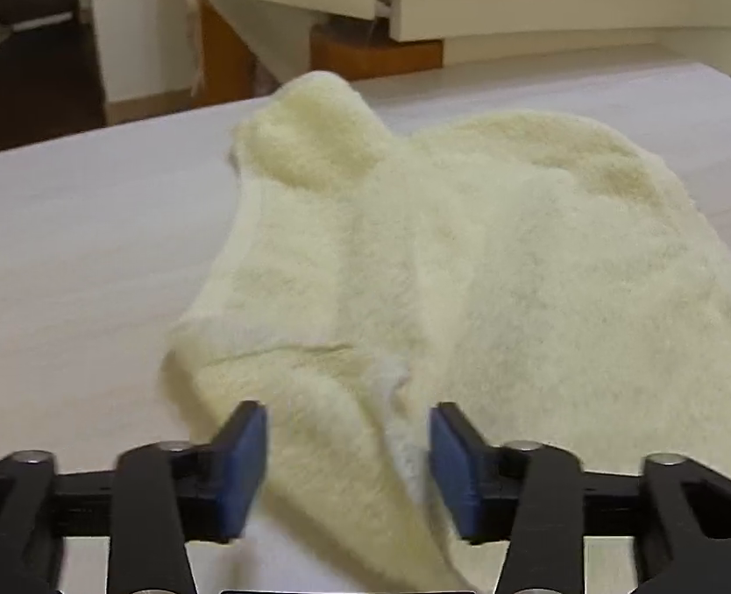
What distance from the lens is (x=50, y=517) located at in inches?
3.15

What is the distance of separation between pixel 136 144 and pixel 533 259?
253 millimetres

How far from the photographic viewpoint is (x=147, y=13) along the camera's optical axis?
1729 millimetres

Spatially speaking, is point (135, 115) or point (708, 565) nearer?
point (708, 565)

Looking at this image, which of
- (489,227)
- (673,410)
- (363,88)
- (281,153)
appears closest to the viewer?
(673,410)

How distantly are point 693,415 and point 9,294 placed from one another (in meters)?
0.278

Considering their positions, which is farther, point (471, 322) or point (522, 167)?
point (522, 167)

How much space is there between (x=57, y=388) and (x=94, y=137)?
8.85 inches

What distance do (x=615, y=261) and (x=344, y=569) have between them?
176 millimetres

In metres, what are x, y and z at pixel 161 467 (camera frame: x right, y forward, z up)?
(-0.030, 0.092, -0.026)

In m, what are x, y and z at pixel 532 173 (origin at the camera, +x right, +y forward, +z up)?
(0.086, 0.325, 0.063)

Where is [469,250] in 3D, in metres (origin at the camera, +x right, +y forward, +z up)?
(0.044, 0.276, 0.020)

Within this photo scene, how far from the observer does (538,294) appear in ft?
0.822

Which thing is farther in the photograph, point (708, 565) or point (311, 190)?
point (311, 190)

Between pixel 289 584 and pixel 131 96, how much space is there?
6.526 ft

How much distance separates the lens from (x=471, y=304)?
248 mm

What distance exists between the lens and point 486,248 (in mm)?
277

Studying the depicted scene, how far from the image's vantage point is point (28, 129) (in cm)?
192.9

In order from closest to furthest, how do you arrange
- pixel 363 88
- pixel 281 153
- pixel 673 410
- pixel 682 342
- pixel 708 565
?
pixel 708 565 < pixel 673 410 < pixel 682 342 < pixel 281 153 < pixel 363 88

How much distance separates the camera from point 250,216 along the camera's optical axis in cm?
30.1

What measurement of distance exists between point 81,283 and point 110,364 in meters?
0.057

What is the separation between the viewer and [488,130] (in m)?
0.352

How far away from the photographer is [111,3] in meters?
1.674
